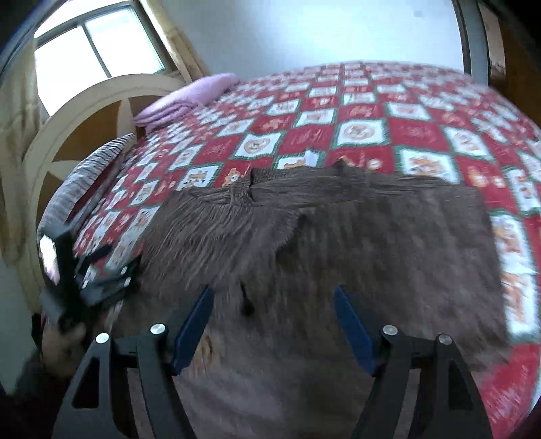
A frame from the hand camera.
As seen in the photo, which lies farther from the camera: point x=360, y=279 or point x=368, y=97?

point x=368, y=97

Work out whether point x=169, y=80 or point x=133, y=176 is the more distant one.

point x=169, y=80

What is the distance between the camera and point x=398, y=310, in mm?

122 mm

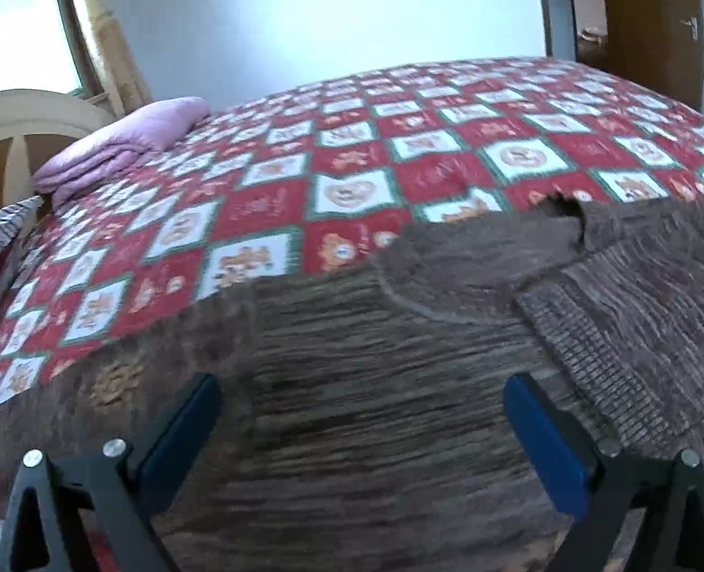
As seen in the photo, which lies farther from the camera: point x=328, y=460 or point x=509, y=183?

point x=509, y=183

Work out whether point x=264, y=258 or point x=313, y=505 is the more distant one.

point x=264, y=258

What is the distance between the camera and point x=529, y=357, in mm?

153 mm

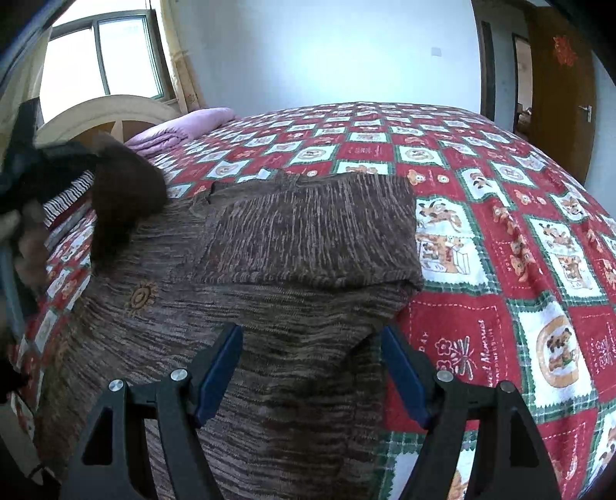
As seen in the photo, which lies farther from the camera: point x=468, y=180 or point x=309, y=227?

point x=468, y=180

Work out whether point x=252, y=404 or point x=274, y=113 is the more distant one.

point x=274, y=113

What is the distance between the camera and point x=468, y=370, in mm?

110 mm

